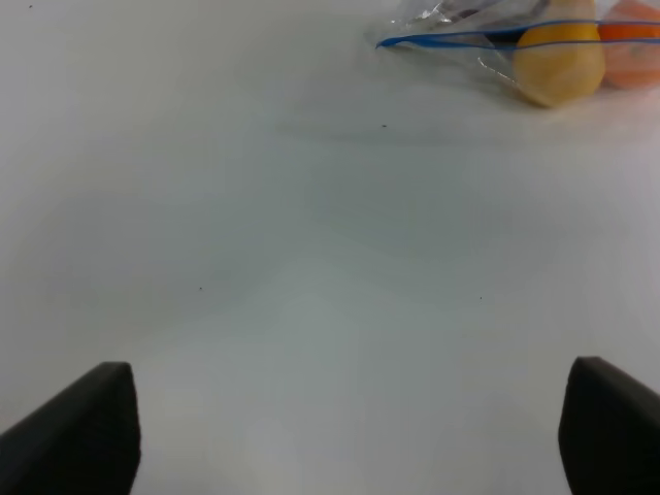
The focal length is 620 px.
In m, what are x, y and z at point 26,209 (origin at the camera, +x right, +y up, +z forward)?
(-0.192, 0.026, 0.393)

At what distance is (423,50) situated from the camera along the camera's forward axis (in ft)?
1.678

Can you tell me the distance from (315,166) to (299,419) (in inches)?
7.11

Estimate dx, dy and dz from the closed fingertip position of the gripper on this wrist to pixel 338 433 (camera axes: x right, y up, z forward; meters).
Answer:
(-0.002, -0.060, 0.188)

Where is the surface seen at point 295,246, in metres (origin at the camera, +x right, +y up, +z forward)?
(-0.025, 0.003, 0.383)

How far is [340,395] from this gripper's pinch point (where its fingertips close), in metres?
0.205

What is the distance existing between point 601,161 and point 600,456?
380mm

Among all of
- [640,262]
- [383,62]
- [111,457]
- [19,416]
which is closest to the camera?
[111,457]

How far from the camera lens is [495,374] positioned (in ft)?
1.100

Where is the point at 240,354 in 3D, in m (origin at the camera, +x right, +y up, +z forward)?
(-0.051, -0.055, 0.337)

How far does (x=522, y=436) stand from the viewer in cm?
31.5

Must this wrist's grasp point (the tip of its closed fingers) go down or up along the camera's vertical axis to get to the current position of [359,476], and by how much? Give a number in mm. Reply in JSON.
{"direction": "down", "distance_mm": 77}

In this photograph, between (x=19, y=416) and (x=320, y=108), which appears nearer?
(x=19, y=416)

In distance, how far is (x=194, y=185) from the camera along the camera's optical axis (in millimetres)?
411

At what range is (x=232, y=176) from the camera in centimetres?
41.7

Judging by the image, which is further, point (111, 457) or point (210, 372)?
point (210, 372)

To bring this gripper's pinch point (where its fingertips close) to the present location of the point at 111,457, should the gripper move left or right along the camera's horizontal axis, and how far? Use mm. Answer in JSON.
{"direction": "left", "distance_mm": 39}

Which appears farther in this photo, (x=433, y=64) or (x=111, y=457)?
(x=433, y=64)

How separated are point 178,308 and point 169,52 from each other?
9.60 inches

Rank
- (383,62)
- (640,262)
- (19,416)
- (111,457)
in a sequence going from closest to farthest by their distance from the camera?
(111,457), (19,416), (640,262), (383,62)

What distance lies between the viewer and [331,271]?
0.372 m

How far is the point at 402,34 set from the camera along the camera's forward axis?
521mm

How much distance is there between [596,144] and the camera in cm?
45.1

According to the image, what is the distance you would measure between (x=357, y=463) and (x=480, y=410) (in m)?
0.070

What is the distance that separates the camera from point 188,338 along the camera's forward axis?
0.341 m

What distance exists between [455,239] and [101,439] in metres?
0.316

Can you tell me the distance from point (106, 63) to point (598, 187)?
374mm
